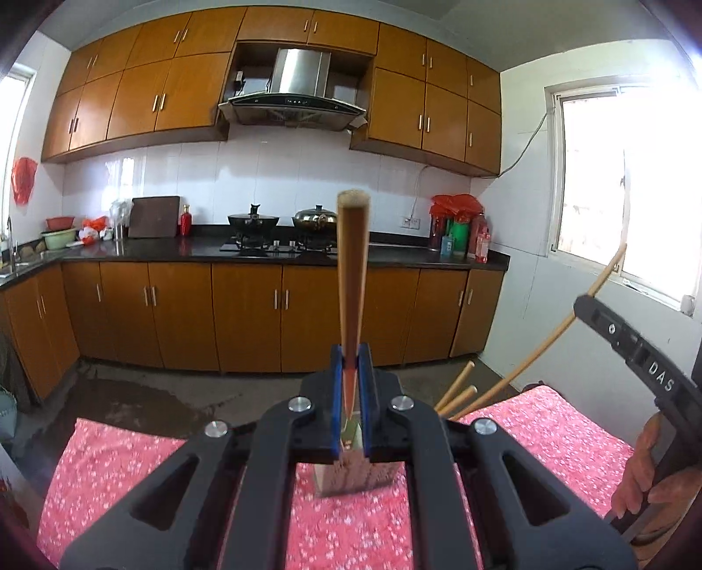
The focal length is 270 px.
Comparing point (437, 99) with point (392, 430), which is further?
point (437, 99)

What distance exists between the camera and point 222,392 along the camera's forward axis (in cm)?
133.8

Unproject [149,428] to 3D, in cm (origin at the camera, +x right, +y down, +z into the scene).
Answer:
(-99.5, 71.0, 92.5)

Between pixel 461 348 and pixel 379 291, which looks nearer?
pixel 379 291

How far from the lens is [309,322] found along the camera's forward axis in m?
1.49

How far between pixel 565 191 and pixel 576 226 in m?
0.26

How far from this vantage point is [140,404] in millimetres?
1048

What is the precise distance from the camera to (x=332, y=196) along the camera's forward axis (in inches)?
73.49

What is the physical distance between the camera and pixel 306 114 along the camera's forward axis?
4.381ft

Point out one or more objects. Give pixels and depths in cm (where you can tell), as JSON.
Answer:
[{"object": "brown slotted utensil holder", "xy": [351, 475], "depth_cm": 31.8}, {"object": "pink floral tablecloth", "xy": [131, 464]}, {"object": "window", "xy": [622, 184]}, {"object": "brown wooden chopstick", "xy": [351, 272]}]

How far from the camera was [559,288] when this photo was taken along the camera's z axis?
1.32 metres

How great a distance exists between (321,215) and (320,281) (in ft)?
1.28

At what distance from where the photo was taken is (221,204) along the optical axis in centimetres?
167.2

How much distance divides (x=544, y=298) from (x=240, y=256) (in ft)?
6.07

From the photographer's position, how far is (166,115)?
1.07 m

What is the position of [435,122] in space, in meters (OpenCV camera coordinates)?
(0.582, -1.110, 1.518)

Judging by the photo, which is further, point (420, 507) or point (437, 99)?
point (437, 99)

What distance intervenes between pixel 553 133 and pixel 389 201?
1384mm
